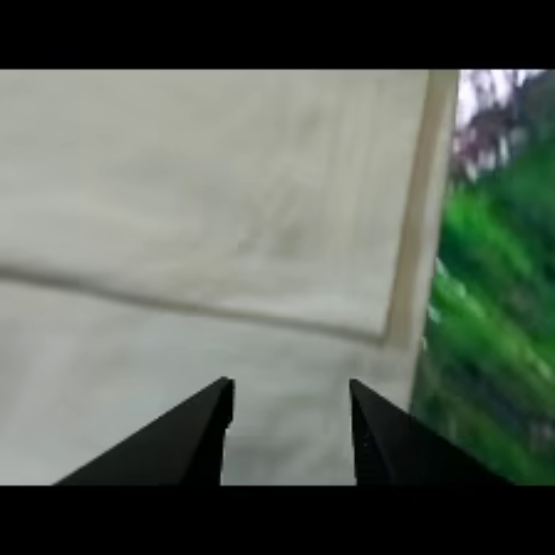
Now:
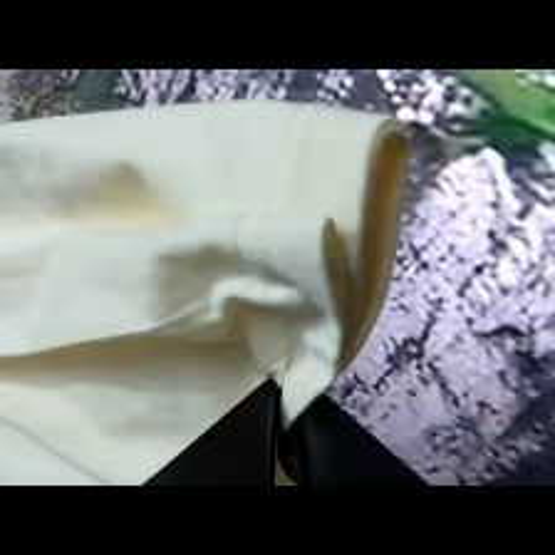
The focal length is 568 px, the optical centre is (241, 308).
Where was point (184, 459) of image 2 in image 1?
on the gripper
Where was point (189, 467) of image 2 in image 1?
on the gripper
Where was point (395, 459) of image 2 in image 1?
on the gripper
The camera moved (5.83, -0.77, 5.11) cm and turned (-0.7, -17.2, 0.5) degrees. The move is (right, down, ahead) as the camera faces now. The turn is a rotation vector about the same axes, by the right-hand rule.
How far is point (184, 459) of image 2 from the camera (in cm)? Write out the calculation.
Match in image 1: it moves with the camera, so can't triangulate
Depth ≈ 11.3 cm
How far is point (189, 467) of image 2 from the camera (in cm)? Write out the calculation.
Match in image 1: it moves with the camera, so can't triangulate
Depth ≈ 10.9 cm
